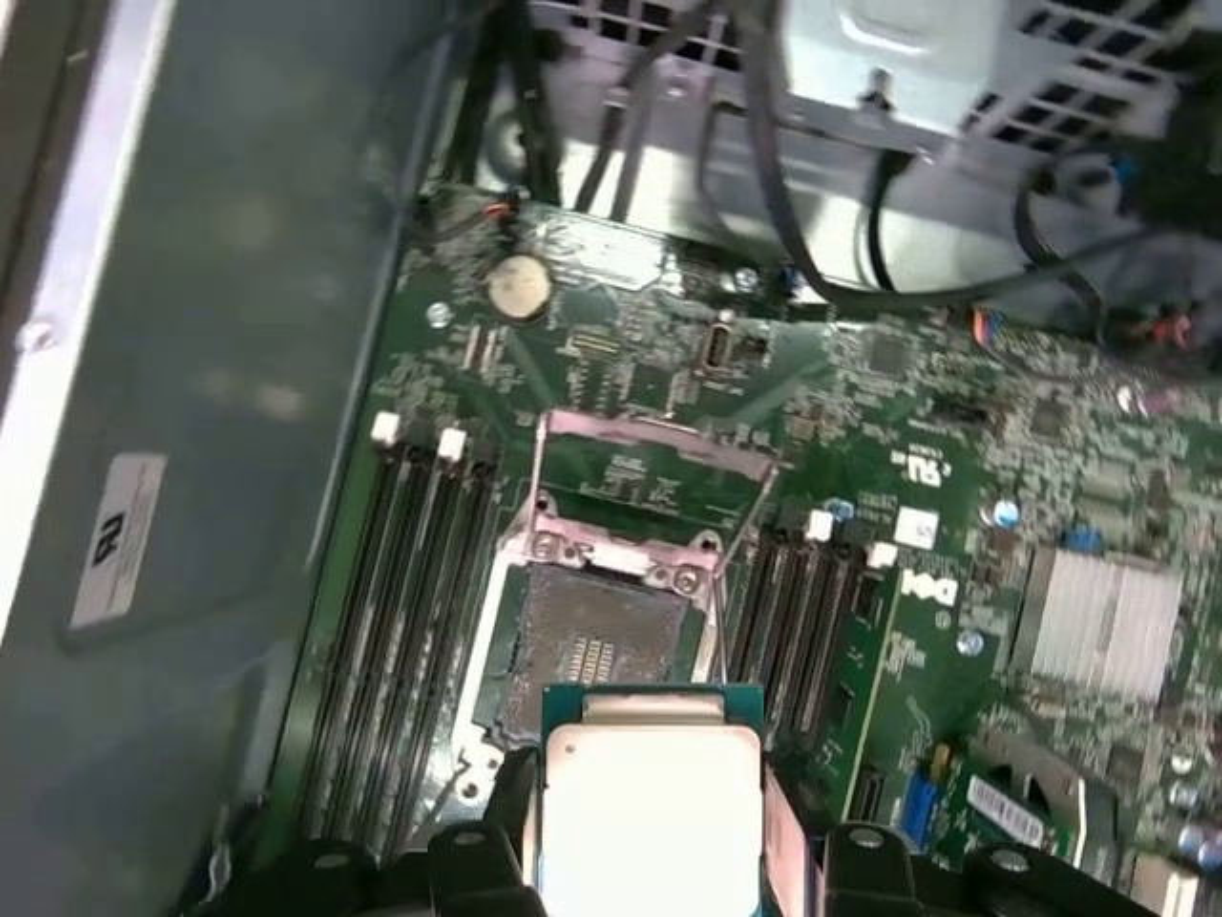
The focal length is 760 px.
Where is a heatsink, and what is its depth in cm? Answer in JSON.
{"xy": [1106, 619], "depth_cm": 23.9}
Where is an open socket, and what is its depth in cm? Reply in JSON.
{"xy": [602, 640], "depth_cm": 24.3}
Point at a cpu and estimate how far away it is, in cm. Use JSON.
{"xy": [650, 805], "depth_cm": 14.4}
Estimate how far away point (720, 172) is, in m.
0.265
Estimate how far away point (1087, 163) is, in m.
0.261
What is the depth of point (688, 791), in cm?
14.4
